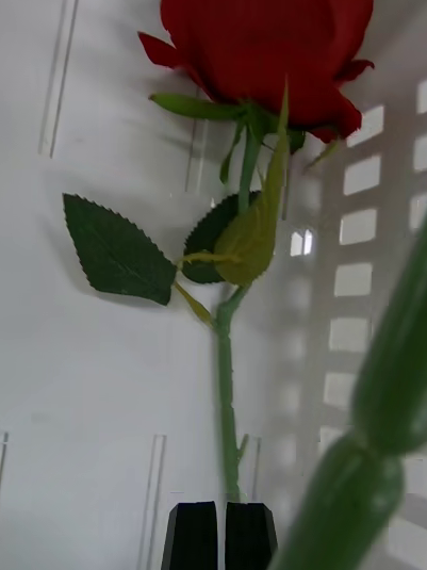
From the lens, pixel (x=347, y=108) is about 0.152 m away.
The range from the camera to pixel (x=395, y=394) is 0.149 m.
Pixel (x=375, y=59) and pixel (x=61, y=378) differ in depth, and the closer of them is pixel (x=61, y=378).
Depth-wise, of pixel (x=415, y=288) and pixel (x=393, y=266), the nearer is pixel (x=415, y=288).
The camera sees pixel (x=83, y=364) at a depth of 0.161 m.
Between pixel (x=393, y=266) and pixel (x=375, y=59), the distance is 0.102 m.
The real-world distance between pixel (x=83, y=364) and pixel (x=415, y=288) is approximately 0.128 m.
